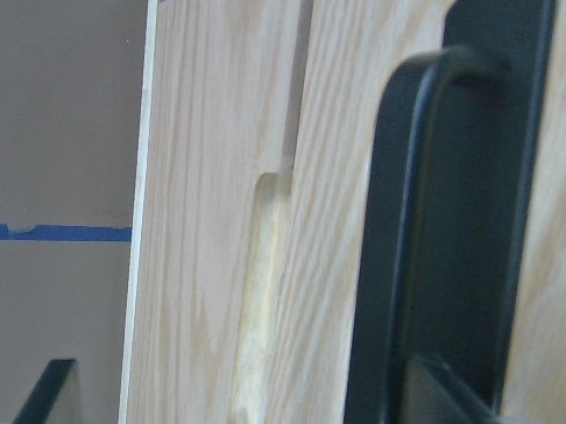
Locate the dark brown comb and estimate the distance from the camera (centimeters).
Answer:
Dark brown comb not found.
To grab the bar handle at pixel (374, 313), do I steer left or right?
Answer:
Right.
